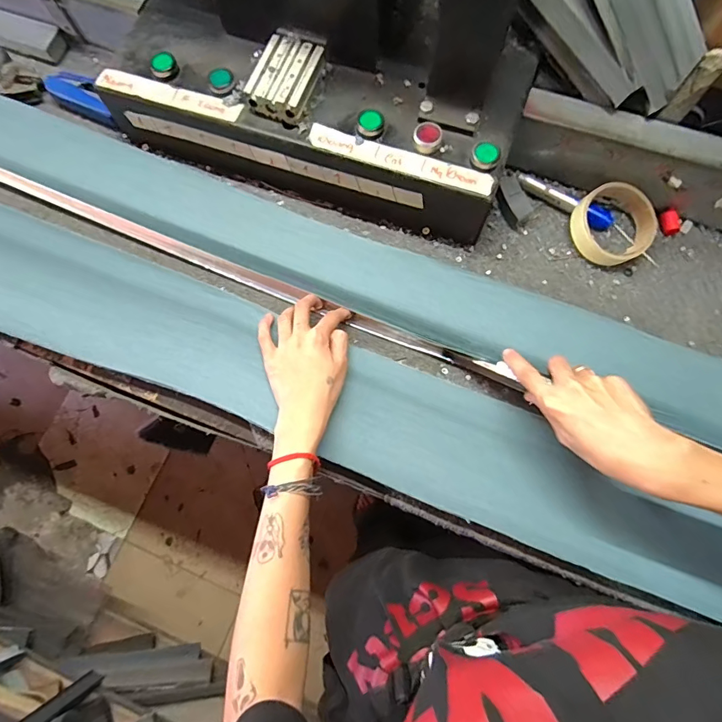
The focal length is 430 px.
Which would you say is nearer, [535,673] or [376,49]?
[535,673]

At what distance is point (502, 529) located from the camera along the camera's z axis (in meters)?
0.402

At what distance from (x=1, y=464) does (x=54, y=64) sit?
1442 mm

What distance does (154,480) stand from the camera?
1452mm

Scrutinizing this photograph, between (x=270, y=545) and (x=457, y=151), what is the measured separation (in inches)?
16.37

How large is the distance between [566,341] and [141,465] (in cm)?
147.0

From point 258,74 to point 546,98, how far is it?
30.6 centimetres

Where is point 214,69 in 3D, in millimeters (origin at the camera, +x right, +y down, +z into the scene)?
(-159, -317, 470)

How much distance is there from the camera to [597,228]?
20.08 inches

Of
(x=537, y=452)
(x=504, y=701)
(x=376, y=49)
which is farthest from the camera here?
(x=376, y=49)

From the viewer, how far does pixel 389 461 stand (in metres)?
0.420

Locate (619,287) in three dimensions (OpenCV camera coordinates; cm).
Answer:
(28.9, -8.2, 48.3)

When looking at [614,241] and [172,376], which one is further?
[614,241]

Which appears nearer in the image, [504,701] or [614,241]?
[504,701]

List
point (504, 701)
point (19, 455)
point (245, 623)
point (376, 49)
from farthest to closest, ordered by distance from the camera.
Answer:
point (19, 455)
point (376, 49)
point (245, 623)
point (504, 701)

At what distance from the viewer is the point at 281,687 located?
1.009 ft

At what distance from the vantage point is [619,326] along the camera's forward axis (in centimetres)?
44.1

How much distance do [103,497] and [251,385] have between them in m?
1.313

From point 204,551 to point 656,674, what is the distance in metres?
1.437

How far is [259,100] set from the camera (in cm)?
44.3

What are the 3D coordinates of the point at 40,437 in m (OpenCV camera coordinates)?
(-1.129, 0.269, 1.520)

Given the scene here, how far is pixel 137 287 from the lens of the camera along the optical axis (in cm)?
47.6

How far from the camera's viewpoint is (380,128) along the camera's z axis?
44.6 centimetres
